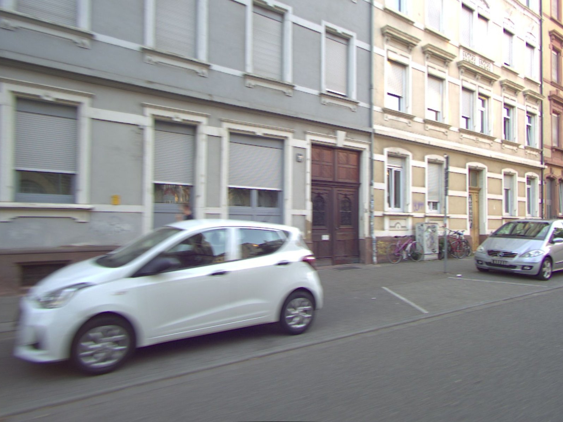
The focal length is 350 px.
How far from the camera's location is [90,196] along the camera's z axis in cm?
740

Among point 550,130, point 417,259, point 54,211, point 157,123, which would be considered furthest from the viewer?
point 550,130

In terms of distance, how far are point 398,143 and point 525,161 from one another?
32.3ft

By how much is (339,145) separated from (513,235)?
18.4ft

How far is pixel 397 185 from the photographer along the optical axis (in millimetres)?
13359

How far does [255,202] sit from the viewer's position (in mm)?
10111

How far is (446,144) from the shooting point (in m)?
14.3

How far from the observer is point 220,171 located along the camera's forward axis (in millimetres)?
9015

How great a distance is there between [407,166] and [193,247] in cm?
1019

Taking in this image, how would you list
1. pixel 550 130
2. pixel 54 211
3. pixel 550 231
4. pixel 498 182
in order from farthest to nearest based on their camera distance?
1. pixel 550 130
2. pixel 498 182
3. pixel 550 231
4. pixel 54 211

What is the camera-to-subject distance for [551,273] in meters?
9.90

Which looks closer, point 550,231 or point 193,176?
point 193,176

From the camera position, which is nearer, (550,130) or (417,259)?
(417,259)

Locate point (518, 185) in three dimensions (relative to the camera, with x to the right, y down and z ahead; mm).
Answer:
(12316, -1260, 18070)

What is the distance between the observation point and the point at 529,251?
9218mm

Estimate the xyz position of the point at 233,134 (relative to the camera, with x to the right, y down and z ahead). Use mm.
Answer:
(-1307, -2003, 9425)

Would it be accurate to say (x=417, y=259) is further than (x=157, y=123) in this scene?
Yes

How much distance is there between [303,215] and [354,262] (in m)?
2.58

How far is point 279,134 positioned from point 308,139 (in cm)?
105

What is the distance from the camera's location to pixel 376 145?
40.3 feet

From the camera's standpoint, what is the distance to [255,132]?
958 cm

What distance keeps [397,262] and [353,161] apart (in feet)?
12.0

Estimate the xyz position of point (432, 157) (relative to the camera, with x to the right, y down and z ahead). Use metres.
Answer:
(6.09, -2.07, 14.01)
